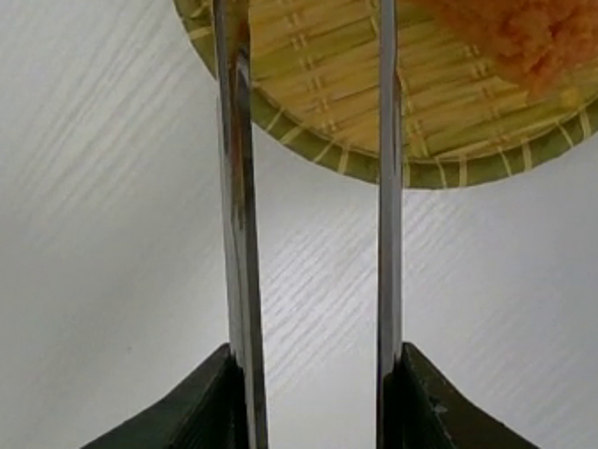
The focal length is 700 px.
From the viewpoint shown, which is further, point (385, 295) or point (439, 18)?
point (385, 295)

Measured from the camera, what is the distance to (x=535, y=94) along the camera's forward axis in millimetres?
235

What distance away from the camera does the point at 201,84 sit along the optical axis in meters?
0.260

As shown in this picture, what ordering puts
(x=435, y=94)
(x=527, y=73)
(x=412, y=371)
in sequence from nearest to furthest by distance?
(x=412, y=371) → (x=527, y=73) → (x=435, y=94)

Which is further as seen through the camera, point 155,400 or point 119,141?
point 155,400

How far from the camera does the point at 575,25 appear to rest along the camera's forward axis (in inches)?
8.19

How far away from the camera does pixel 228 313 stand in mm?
284

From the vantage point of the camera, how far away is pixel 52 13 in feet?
0.841

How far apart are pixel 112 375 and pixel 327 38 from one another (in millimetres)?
165

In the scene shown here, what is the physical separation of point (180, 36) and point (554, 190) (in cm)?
15.0

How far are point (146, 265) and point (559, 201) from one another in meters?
0.164

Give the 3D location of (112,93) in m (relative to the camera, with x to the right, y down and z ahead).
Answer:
(-0.069, -0.048, 0.263)

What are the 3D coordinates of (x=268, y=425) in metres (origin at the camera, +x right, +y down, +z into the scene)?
(-0.013, 0.087, 0.299)

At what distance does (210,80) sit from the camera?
259mm

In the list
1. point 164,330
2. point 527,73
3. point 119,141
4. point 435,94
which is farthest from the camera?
point 164,330

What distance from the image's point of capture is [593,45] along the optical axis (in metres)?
0.215

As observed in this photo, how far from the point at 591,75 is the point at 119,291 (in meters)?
0.196

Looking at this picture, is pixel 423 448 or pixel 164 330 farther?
pixel 164 330

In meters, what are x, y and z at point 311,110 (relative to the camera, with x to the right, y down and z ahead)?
(0.005, -0.039, 0.244)

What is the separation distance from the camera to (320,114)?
24.5 cm

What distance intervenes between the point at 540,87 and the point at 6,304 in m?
0.224

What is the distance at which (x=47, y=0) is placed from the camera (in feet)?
0.838

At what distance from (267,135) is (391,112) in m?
0.048
